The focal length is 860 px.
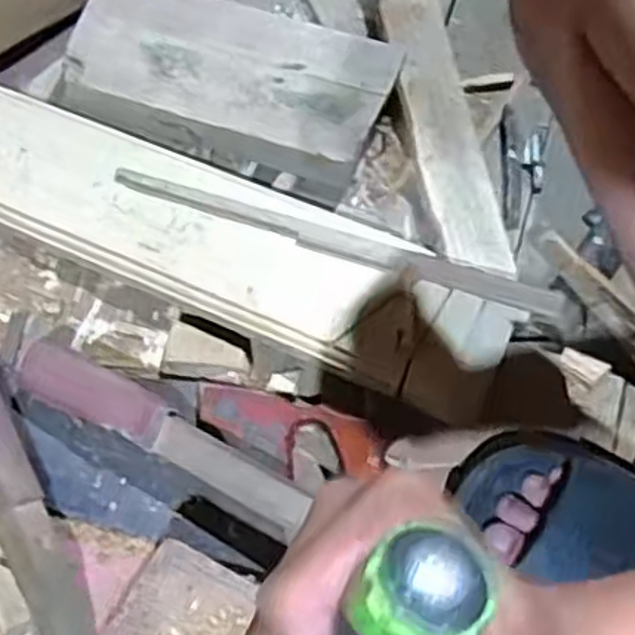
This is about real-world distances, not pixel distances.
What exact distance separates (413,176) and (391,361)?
16.9 cm

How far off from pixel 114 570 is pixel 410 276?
0.905 ft

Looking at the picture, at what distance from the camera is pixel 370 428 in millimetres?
563

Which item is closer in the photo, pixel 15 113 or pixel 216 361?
pixel 216 361

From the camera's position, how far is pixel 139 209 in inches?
24.27

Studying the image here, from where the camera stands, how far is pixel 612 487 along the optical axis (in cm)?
55.3

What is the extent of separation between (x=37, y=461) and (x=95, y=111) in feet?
0.921

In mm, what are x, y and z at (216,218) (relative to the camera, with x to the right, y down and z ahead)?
(-72, -71, 610)

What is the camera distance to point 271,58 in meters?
0.656

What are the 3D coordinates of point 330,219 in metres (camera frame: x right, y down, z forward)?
(0.009, -0.069, 0.610)

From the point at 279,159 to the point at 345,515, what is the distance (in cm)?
48.7

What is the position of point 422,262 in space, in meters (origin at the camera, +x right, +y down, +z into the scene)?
(0.072, -0.038, 0.592)

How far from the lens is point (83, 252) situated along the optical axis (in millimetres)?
615

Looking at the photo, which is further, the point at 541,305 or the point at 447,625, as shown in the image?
the point at 541,305

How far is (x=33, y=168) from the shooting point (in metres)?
0.634

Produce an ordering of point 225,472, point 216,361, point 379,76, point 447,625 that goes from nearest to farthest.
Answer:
point 447,625 < point 225,472 < point 216,361 < point 379,76

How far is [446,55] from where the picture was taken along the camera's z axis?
2.369 feet

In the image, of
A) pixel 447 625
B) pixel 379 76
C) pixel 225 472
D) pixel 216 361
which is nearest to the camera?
pixel 447 625

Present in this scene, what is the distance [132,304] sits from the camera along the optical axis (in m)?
0.628

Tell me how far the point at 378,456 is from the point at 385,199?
21.8cm

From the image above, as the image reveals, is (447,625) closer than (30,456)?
Yes

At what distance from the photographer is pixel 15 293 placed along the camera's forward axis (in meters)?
0.628

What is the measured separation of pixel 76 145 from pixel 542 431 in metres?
0.400
